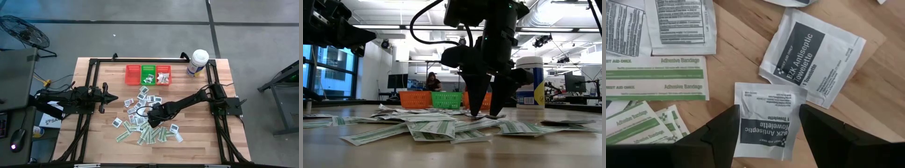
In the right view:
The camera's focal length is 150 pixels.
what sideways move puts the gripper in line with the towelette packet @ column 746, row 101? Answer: left 19 mm
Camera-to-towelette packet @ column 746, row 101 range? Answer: about 111 mm
